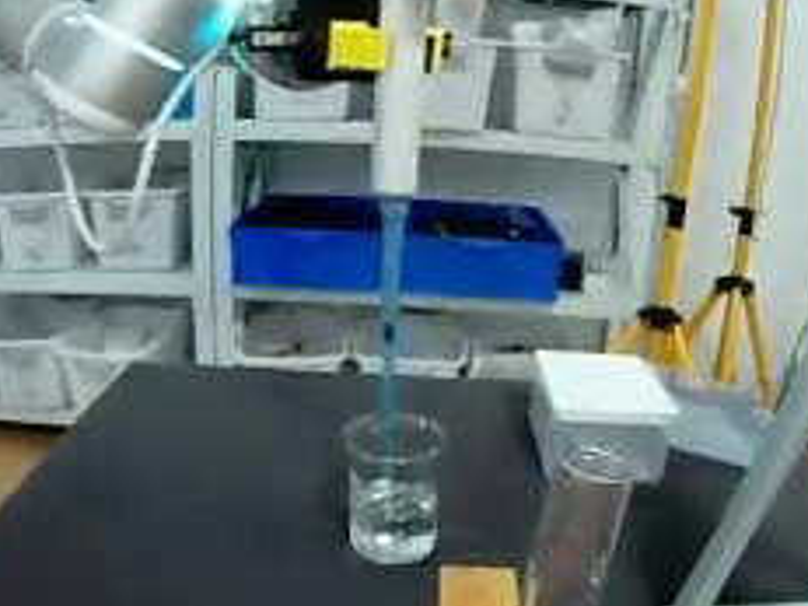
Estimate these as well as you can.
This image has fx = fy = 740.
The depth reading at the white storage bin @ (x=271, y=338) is 2174 millimetres.
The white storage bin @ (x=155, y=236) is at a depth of 1861 millimetres.
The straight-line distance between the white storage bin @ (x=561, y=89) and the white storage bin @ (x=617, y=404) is 1353 millimetres.
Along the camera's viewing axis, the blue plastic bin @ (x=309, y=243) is 1755 millimetres out.
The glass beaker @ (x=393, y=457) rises 80 millimetres from the tabletop.
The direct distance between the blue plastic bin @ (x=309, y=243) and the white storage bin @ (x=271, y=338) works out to 514 millimetres.
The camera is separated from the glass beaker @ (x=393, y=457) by 487 millimetres.
